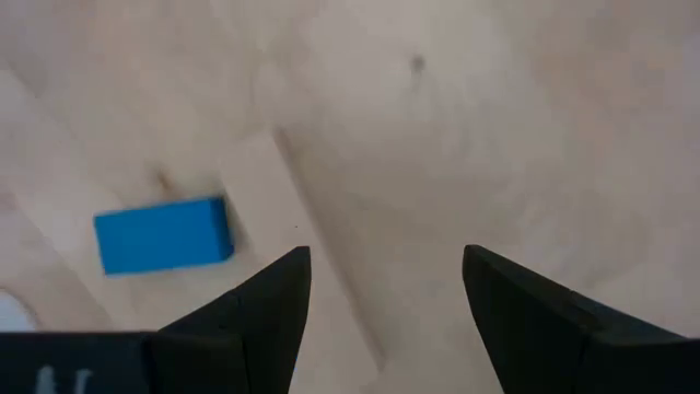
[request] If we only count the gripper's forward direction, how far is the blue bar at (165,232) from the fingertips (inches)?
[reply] Around 1.8 in to go.
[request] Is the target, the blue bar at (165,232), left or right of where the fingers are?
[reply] For the blue bar at (165,232), it's left.
